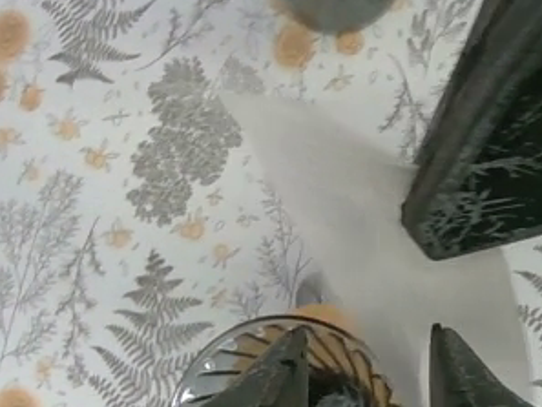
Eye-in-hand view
**Question:** Tell me how much more distant pixel column 88, row 369 is than pixel column 292, row 378.
**Answer:** Approximately 404mm.

**Question:** Which lies at a shorter distance from the camera: pixel column 157, row 110 or pixel column 541, row 17?
**Answer:** Pixel column 541, row 17.

**Question:** I'd like the distance from the camera to pixel column 311, row 37.
**Answer:** Approximately 491mm.

**Question:** what depth is pixel column 364, row 26 at
**Answer:** Approximately 475mm.

**Question:** Say how far pixel column 112, row 283 is from pixel column 311, row 37.
**Answer:** Approximately 221mm.

**Question:** Distance, pixel column 292, row 378 to pixel column 157, row 110?
**Answer:** Approximately 430mm.

**Question:** I need to know if pixel column 112, row 283 is closer than 300mm to the camera. Write 1 for yes and 0 for no.
**Answer:** 0

